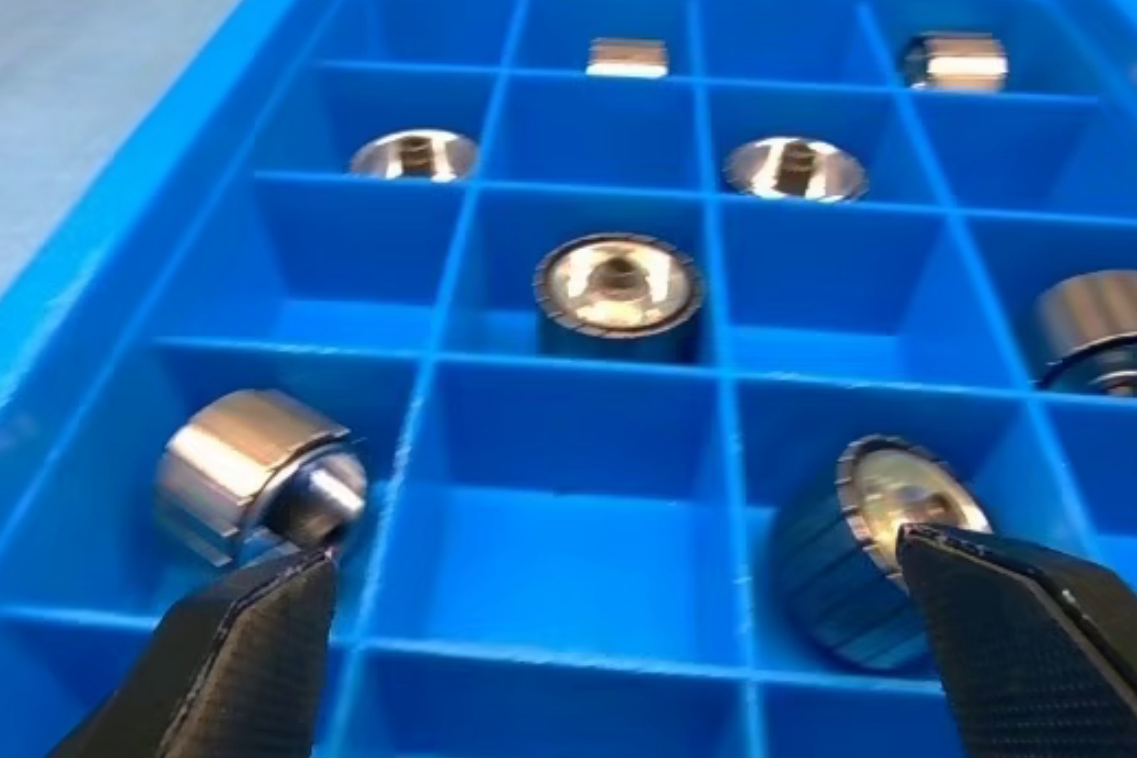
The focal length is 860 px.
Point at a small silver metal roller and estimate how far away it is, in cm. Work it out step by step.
Position in the image: (260, 469)
Opposite edges: (156, 489), (358, 460)
Span in the image = √((358 - 156)² + (489 - 460)²) = 204 px
Physical span ≈ 3.4 cm
Distance = focal length × physical span / span in the image = 860 × 3.4 / 204 = 14.3 cm
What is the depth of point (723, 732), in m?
0.120
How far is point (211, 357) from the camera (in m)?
0.153
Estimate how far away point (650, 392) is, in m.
0.152
